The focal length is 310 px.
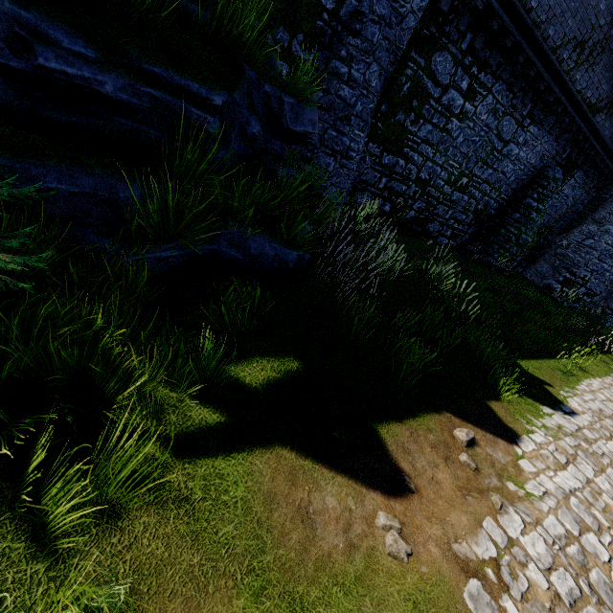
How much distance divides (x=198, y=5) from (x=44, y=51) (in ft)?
9.75

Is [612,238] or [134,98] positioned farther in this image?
[612,238]

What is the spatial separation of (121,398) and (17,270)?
157 cm

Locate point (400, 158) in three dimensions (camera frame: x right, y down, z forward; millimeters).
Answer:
(3804, -5967, 12359)

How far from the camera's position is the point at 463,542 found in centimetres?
301

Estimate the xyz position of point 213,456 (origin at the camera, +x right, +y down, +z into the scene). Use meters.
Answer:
(-0.84, 1.35, 2.77)

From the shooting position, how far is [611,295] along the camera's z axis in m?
24.3

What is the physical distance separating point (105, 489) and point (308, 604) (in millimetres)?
1701

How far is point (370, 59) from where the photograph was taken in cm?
880

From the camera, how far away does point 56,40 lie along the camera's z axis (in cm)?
304

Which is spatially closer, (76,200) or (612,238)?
(76,200)

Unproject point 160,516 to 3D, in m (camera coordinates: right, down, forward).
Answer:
(-1.06, 1.53, 2.23)

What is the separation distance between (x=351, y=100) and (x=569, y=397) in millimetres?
9792

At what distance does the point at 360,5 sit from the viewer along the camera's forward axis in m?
8.46

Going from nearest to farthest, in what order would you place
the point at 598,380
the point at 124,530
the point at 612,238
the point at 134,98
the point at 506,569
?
the point at 124,530
the point at 506,569
the point at 134,98
the point at 598,380
the point at 612,238

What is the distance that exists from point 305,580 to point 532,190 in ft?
66.0

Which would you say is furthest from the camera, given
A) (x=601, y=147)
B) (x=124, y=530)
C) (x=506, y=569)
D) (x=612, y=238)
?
(x=612, y=238)

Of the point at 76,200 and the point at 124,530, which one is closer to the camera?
the point at 124,530

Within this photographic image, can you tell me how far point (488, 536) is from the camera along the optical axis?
3.16 m

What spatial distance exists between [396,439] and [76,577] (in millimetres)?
3316

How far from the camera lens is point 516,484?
4.28 m

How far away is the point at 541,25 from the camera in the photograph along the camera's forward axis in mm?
10375

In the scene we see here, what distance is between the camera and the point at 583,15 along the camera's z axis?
1072cm
